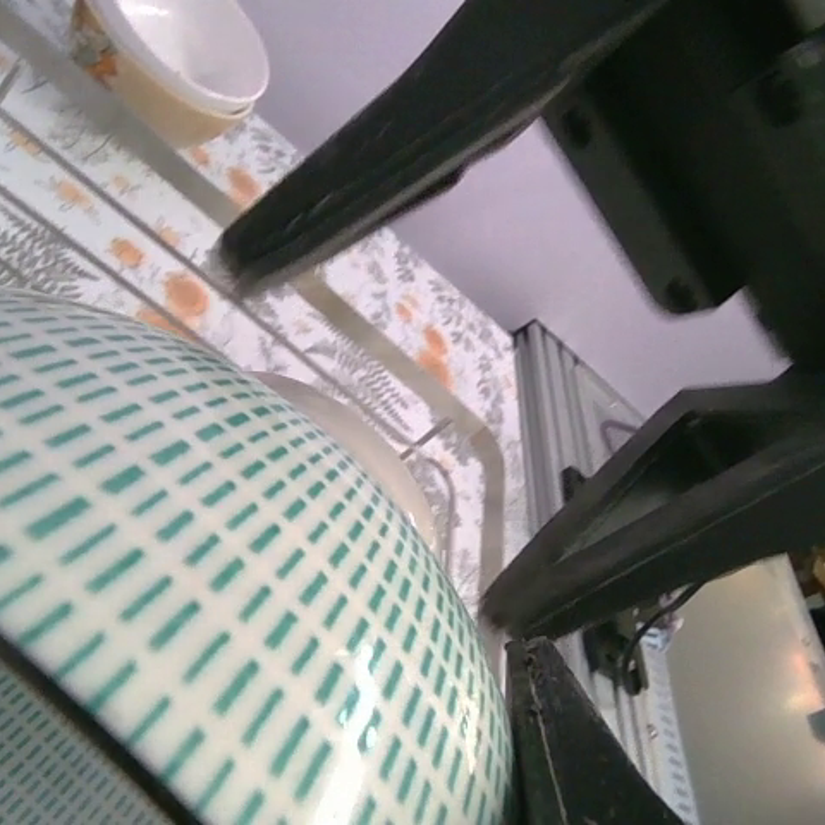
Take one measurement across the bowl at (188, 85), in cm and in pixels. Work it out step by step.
Actual size ≈ 10.9 cm
Edge pixels: (88, 73), (268, 73)
Size in pixels = 268 - 88 = 180 px
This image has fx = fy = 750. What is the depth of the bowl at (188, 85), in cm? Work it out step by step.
Distance = focal length * actual size / size in pixels = 750 * 10.9 / 180 = 45.4 cm
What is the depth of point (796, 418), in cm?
11.5
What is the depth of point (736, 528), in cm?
10.5
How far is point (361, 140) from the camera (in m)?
0.094
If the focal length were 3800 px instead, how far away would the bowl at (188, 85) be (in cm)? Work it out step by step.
Distance = focal length * actual size / size in pixels = 3800 * 10.9 / 180 = 230.1 cm
